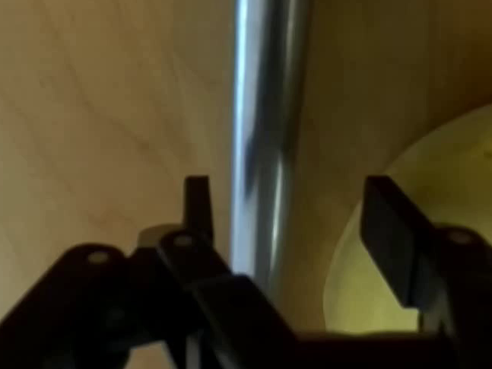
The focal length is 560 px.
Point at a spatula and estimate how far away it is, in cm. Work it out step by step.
Location: (267, 122)
Edge pixels: (232, 123), (298, 126)
Span in pixels = sqrt((298 - 232)^2 + (126 - 123)^2) = 66 px
Real span ≈ 2.0 cm
Distance = focal length * real span / span in pixels = 560 * 2.0 / 66 = 17.0 cm
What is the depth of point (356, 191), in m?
0.201
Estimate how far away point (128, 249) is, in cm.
22.6
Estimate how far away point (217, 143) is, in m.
0.195
